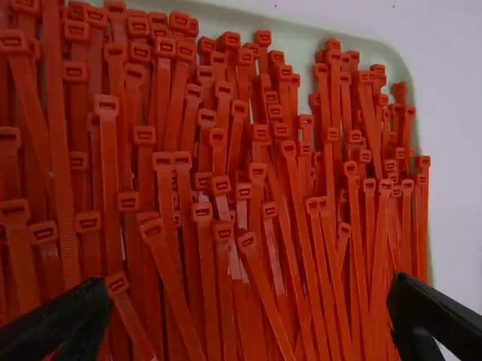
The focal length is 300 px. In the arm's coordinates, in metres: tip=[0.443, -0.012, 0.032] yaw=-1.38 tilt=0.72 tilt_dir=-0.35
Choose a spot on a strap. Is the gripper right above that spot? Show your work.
Strap: pixel (201, 213)
Where the gripper would land: (210, 271)
Gap right in the image: about -0.005 m
Gap up in the image: about 0.026 m
Image right, in the arm's axes = (cos(yaw), sin(yaw)) = (cos(-1.38), sin(-1.38)) = (0.190, -0.982)
Image up, in the arm's axes = (-sin(yaw), cos(yaw)) = (0.982, 0.190)
Move = gap right * image right + gap up * image up = -0.005 * (0.190, -0.982) + 0.026 * (0.982, 0.190) = (0.025, 0.010) m
Target = tip + move = (0.443, -0.012) + (0.025, 0.010) = (0.468, -0.002) m
Length of the move = sqrt(0.025^2 + 0.010^2) = 0.027 m
Lined up (within 0.02 m)? 0.027 >= 0.02, so no
